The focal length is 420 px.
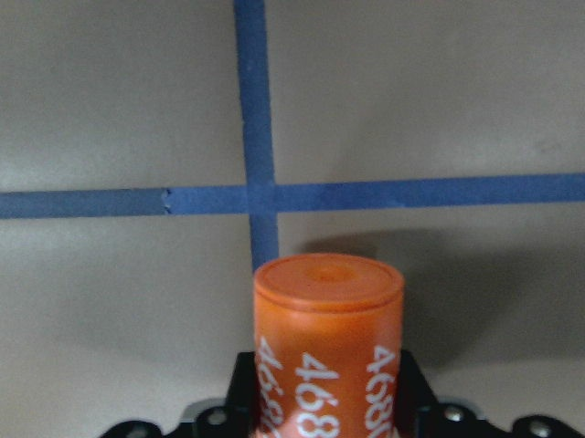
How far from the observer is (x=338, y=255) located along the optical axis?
151mm

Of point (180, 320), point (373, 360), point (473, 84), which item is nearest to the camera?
point (373, 360)

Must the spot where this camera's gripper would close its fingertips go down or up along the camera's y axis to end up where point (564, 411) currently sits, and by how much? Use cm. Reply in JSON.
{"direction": "down", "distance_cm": 1.9}

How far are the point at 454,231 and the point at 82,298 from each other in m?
0.146

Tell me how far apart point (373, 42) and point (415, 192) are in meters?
0.054

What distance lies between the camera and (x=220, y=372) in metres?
0.172

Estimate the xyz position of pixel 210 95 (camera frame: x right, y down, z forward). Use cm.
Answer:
(-3.0, -4.4, 14.9)

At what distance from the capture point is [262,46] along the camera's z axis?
145mm

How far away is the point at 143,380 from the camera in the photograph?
175 millimetres

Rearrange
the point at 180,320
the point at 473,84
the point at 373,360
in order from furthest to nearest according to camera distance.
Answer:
the point at 180,320 > the point at 473,84 > the point at 373,360

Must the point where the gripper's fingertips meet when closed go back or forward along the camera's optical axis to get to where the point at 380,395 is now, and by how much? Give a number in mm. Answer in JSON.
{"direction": "back", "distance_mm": 34}

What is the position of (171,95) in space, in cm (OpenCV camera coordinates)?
(-4.4, -4.4, 15.0)

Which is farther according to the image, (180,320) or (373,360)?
(180,320)

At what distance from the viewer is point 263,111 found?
14.9 centimetres

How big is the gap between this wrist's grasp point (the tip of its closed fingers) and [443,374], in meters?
0.047

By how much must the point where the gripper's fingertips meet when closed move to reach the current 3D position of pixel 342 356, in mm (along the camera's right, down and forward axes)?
(1, -20, -42)

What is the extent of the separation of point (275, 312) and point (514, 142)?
10.1cm

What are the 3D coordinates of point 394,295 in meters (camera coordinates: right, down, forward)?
(0.029, 0.022, 0.124)

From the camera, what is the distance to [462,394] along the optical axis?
0.555 feet

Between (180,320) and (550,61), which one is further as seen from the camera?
(180,320)

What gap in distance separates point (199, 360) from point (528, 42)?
6.62 inches

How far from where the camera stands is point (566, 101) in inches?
5.65

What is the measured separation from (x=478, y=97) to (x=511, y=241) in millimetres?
54

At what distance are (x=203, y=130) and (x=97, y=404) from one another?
0.125m

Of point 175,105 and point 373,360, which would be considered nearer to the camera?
point 373,360

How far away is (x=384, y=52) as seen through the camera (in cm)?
14.3

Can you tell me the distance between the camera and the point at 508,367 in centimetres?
16.5
